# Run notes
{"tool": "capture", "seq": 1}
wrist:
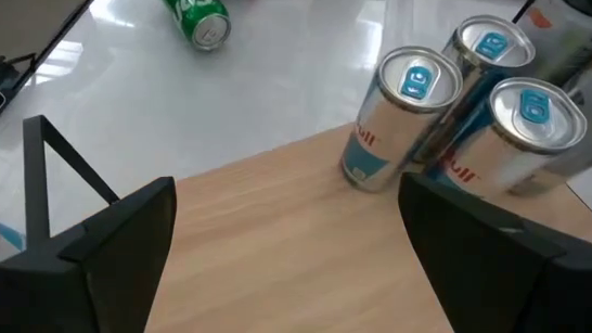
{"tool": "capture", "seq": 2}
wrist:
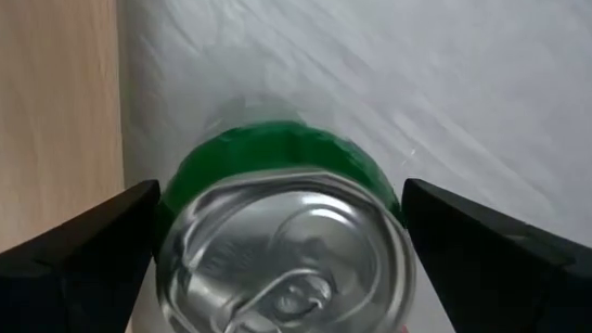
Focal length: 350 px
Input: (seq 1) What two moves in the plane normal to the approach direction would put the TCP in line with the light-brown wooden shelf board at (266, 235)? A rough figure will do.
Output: Slide 0 centimeters to the left and 13 centimeters down.
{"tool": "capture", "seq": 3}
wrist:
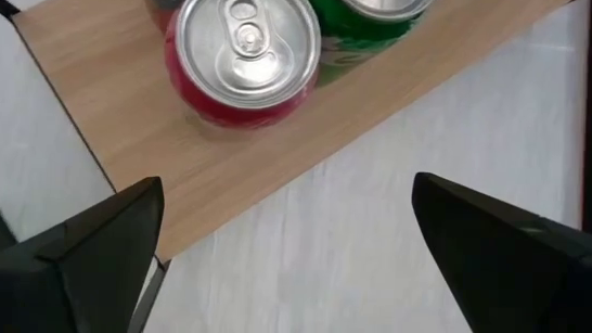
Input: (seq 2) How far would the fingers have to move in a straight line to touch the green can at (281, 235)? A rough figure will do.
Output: 3 centimeters.
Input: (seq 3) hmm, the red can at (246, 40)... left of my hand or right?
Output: Easy: left.
